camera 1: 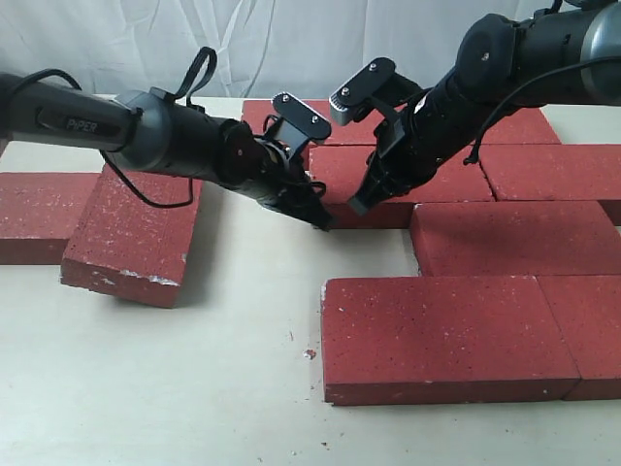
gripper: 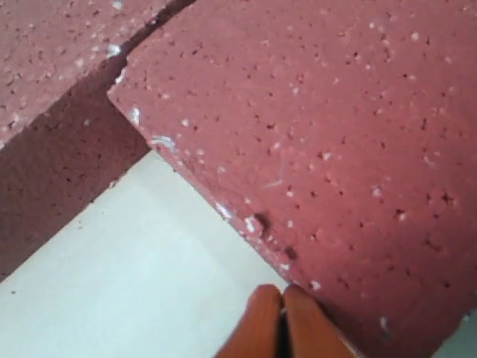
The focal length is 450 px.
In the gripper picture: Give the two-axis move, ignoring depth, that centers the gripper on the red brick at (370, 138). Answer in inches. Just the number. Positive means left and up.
-0.9, 1.8

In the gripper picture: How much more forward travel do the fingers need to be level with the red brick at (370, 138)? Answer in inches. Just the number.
0.7

